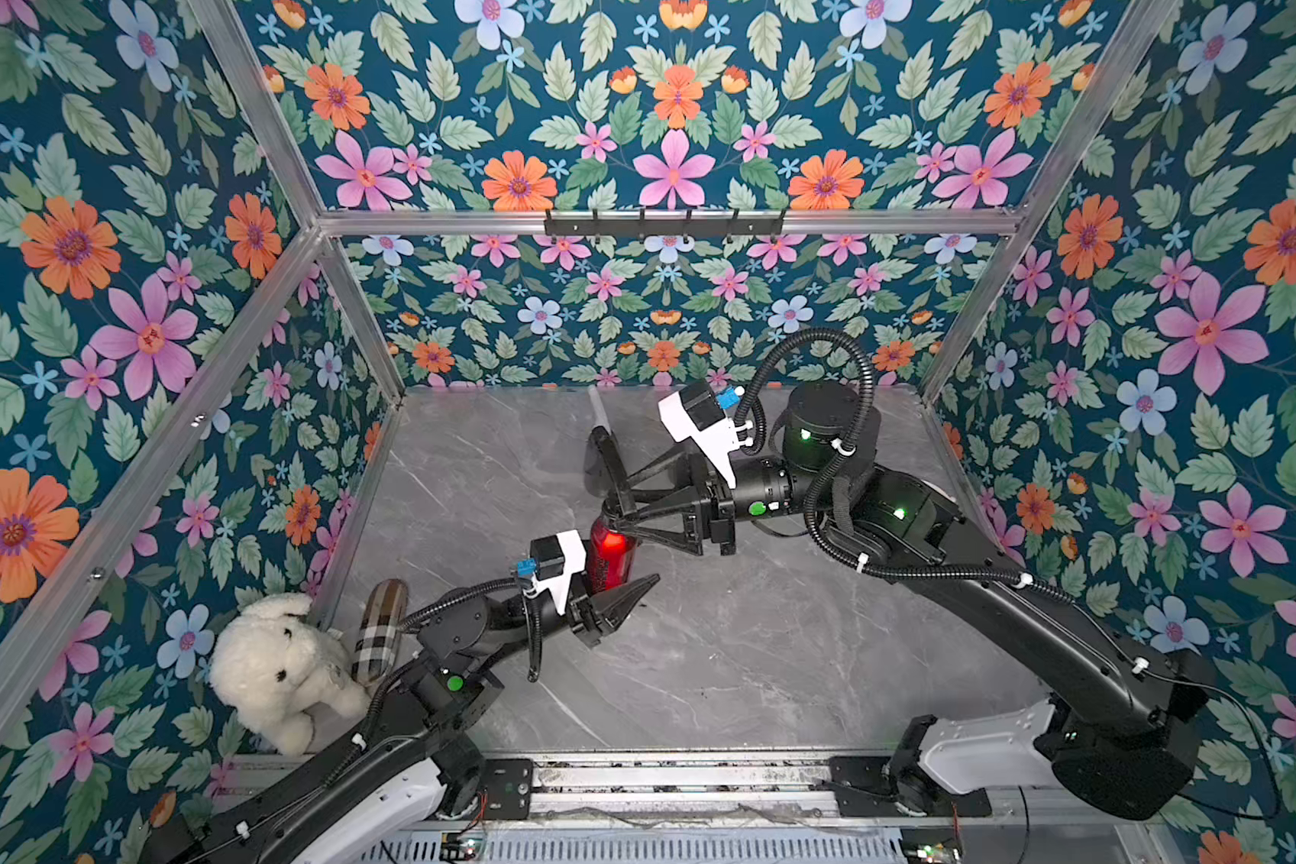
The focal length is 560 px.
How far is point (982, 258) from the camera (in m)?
1.026
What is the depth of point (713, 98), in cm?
81.4
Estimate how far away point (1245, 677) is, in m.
0.632
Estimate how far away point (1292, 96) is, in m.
0.577
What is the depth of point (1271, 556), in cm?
60.6
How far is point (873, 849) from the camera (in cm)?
71.4
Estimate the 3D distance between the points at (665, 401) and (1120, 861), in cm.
85.3
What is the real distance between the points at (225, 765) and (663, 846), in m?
0.605
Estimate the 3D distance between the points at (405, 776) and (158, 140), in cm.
79.2
